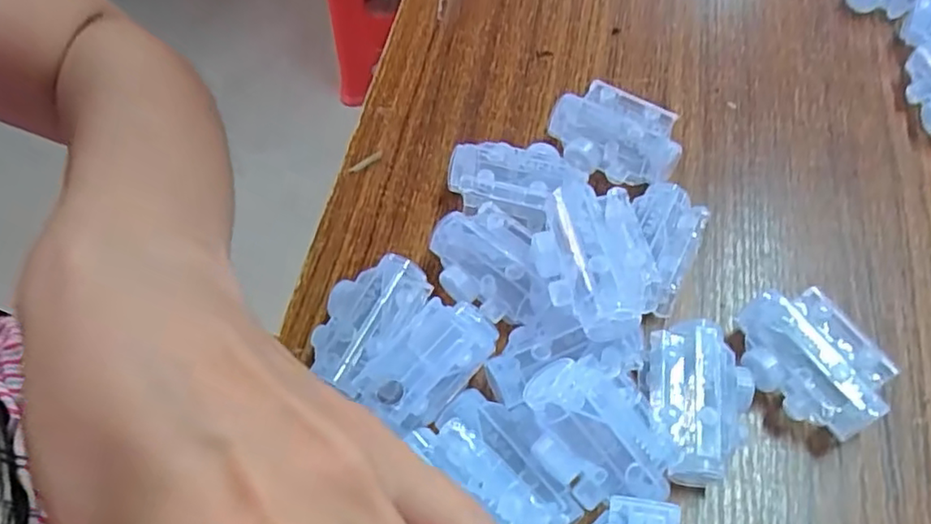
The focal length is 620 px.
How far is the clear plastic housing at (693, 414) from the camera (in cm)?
26.9
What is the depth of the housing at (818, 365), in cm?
27.6
